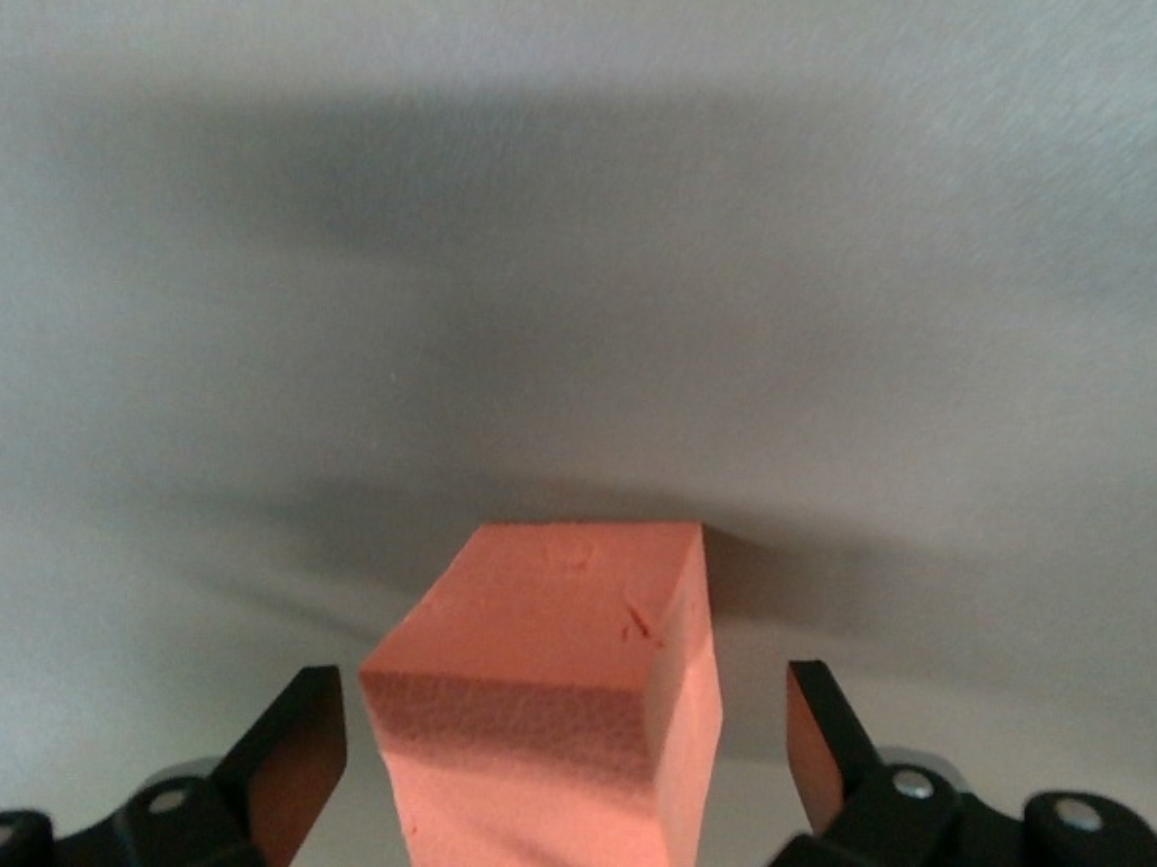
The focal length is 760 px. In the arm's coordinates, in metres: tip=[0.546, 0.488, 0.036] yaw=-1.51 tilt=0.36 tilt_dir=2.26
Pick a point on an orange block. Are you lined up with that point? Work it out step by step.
Orange block: at (556, 694)
Spot straight below the gripper: (566, 676)
Offset right in the image ≈ 0.010 m
Offset up in the image ≈ 0.022 m, after correcting for the viewing angle (in raw pixels, the point is below the landing spot)
Image right, in the arm's axes = (cos(yaw), sin(yaw)) = (cos(-1.51), sin(-1.51)) = (0.061, -0.998)
Image up, in the arm's axes = (-sin(yaw), cos(yaw)) = (0.998, 0.061)
Move = offset right × image right + offset up × image up = 0.010 × (0.061, -0.998) + 0.022 × (0.998, 0.061) = (0.023, -0.009) m
New position = tip + move = (0.546, 0.488) + (0.023, -0.009) = (0.569, 0.479) m
Distance to move = √(0.023² + (-0.009)²) = 0.025 m
Lined up (within 0.02 m)? 0.025 ≥ 0.02, so no
